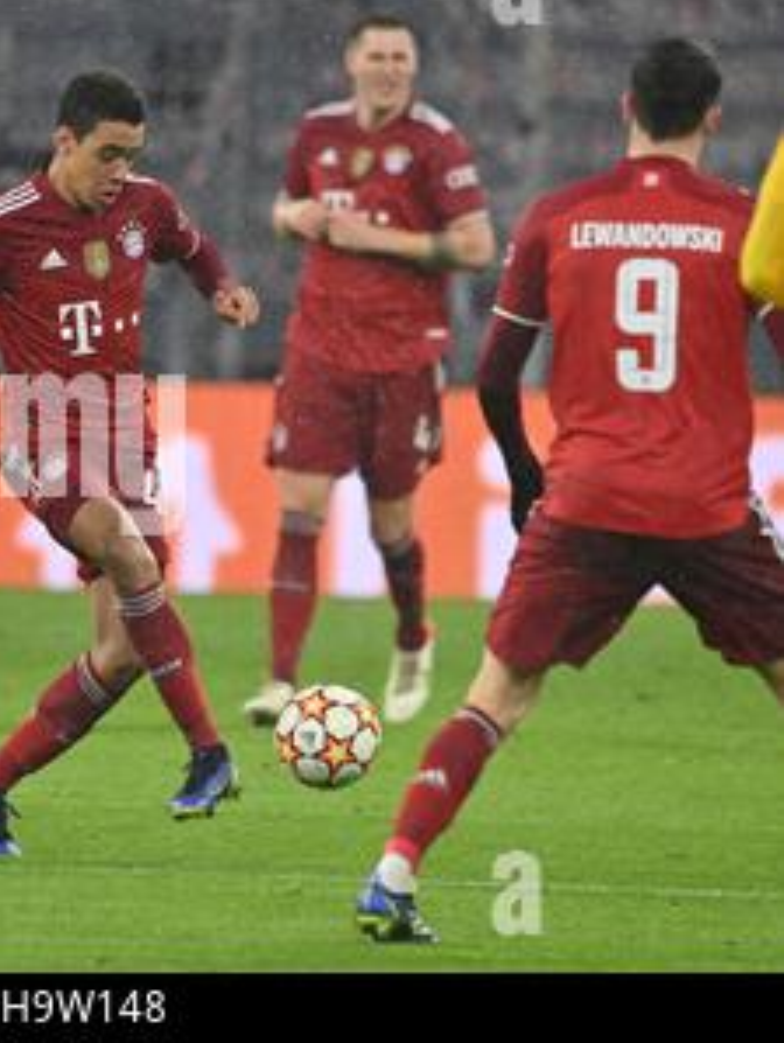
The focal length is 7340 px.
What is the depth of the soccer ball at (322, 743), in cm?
1890.6
